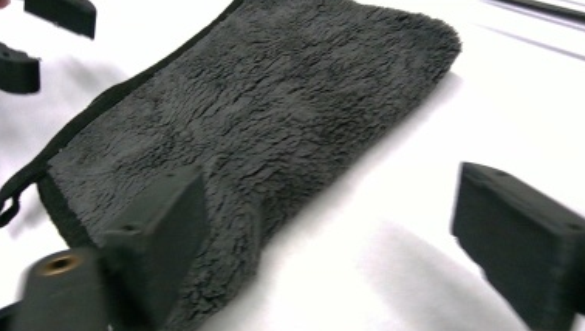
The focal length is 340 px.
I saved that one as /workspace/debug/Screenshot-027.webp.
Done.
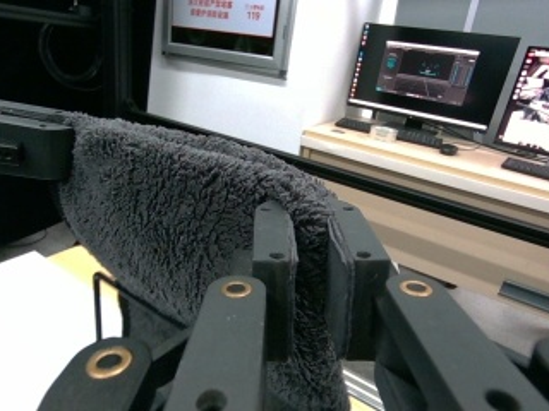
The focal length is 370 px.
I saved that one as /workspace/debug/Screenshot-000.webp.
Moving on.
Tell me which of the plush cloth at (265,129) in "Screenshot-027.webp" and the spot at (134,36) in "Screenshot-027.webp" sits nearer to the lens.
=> plush cloth at (265,129) in "Screenshot-027.webp"
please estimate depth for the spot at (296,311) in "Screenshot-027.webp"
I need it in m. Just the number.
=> 0.133
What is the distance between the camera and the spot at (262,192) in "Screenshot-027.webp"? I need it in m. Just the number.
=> 0.153
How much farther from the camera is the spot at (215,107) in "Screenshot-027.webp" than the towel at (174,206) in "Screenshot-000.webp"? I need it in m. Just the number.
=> 0.057
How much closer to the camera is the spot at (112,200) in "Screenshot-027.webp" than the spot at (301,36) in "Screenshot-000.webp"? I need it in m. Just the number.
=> 1.156
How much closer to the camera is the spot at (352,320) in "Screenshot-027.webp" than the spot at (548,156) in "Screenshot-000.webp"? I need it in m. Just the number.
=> 1.225
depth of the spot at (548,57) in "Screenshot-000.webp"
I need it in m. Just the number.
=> 1.283
